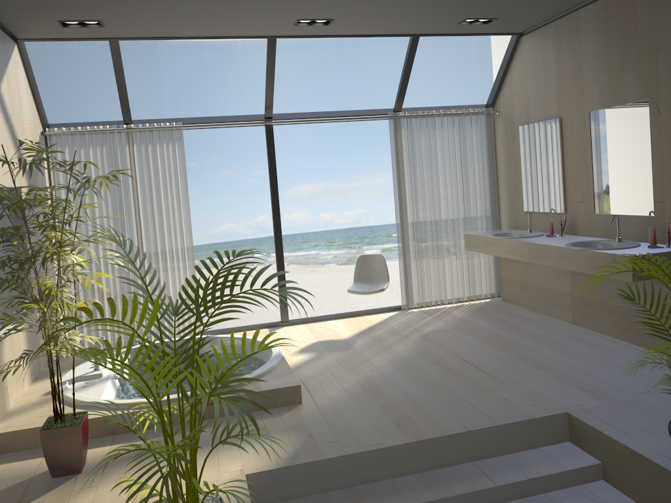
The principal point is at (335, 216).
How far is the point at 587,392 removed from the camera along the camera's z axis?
358 centimetres

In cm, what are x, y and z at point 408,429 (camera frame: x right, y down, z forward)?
(41, 119, 324)

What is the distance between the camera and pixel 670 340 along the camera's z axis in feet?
8.73

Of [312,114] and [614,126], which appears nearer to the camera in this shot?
[614,126]

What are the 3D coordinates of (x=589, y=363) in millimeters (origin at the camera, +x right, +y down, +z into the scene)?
(1798, 1038, 4107)

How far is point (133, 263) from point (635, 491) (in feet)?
8.51

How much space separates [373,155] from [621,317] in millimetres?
12081

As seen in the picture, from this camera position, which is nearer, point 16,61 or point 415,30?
point 16,61

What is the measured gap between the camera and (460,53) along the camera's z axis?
16.0m

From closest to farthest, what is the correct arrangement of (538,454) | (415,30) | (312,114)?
(538,454) < (415,30) < (312,114)

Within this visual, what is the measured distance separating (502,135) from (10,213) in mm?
4822

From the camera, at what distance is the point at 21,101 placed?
4633 millimetres

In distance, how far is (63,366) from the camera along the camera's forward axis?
4607 mm

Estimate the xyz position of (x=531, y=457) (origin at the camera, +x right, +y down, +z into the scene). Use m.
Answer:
(1.07, 1.32, 3.17)

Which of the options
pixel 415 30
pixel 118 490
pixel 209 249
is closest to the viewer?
pixel 118 490

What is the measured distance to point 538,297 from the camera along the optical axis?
564 cm

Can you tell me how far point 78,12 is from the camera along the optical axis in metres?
4.11

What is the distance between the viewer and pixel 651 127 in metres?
4.27

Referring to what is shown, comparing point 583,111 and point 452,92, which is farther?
point 452,92

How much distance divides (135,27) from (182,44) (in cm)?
1152

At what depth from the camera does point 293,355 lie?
15.9ft

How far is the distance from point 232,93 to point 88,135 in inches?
427

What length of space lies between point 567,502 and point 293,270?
537 inches
